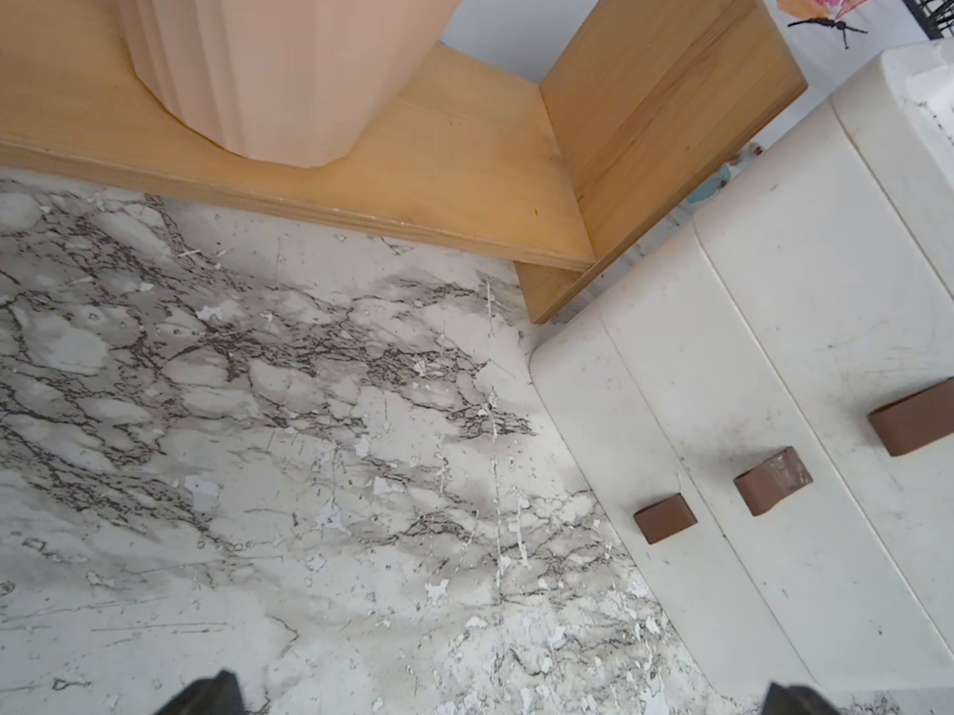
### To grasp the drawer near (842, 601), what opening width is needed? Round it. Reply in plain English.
The estimated width of the drawer near (842, 601) is 7 cm.

